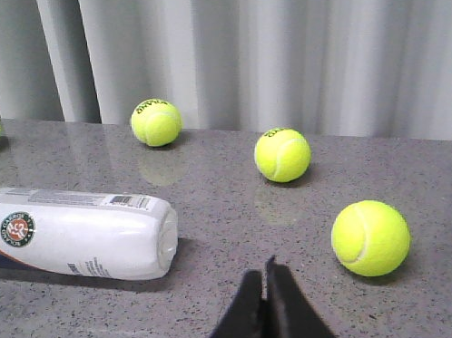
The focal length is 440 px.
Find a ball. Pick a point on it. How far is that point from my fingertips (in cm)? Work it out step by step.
Where the fingertips would meet: at (268, 300), depth ≈ 11.7 cm
Ball: at (369, 234), depth ≈ 36.6 cm
Forward = object depth − fingertip depth = 36.6 − 11.7 = 24.9 cm
Right of the fingertips ≈ 8.5 cm
Down from the fingertips ≈ 1.3 cm
Total distance = √(forward² + right² + down²) = √(24.9² + 8.5² + 1.3²) = 26.3 cm
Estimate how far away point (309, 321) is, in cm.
8.6
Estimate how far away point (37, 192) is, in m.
0.402
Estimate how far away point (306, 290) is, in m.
0.379
